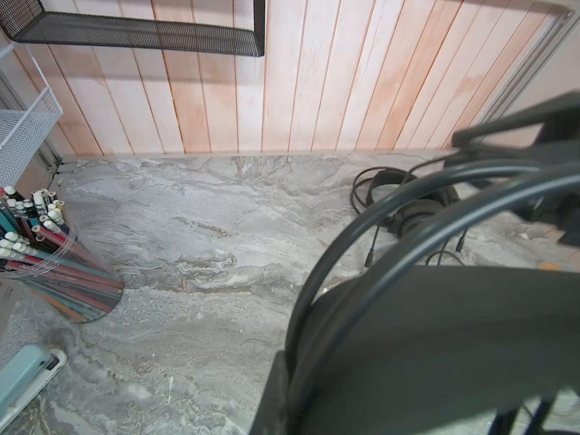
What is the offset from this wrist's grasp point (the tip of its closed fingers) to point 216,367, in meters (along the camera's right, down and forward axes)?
(-0.107, 0.151, 0.259)

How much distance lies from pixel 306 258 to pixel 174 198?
309mm

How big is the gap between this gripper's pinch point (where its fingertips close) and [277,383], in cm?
2.0

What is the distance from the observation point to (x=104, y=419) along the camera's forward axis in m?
0.303

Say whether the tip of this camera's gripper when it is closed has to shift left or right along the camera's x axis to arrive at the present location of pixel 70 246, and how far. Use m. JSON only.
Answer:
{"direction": "left", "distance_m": 0.259}

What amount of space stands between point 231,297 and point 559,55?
94.2cm

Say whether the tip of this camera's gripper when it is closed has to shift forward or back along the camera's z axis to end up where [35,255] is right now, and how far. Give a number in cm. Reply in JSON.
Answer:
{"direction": "forward", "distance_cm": 16.0}

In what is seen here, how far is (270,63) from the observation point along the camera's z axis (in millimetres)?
548

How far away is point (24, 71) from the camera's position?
1.532ft

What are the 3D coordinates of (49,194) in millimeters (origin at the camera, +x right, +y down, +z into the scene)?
(-269, -24, 277)

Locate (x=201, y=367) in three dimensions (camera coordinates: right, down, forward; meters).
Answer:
(-0.128, 0.202, 0.350)

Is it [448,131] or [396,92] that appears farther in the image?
[448,131]

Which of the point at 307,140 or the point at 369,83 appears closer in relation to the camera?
the point at 369,83

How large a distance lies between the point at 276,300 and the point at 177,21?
1.684 ft

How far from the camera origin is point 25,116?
13.91 inches

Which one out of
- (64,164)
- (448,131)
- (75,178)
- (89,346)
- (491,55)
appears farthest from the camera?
(448,131)

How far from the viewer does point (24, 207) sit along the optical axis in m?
0.270

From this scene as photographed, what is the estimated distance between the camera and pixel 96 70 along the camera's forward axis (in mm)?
491

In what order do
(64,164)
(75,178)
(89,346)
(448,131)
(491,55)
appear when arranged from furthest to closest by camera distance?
(448,131)
(491,55)
(64,164)
(75,178)
(89,346)

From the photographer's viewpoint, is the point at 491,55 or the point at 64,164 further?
the point at 491,55

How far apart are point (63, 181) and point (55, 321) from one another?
306 mm

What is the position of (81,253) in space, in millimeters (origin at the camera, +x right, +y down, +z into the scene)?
(-265, 43, 312)

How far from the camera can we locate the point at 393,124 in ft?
2.386

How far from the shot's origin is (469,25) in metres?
0.578

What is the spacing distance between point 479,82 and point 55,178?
1091mm

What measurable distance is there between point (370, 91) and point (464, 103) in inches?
12.67

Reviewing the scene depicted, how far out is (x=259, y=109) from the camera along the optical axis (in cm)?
61.2
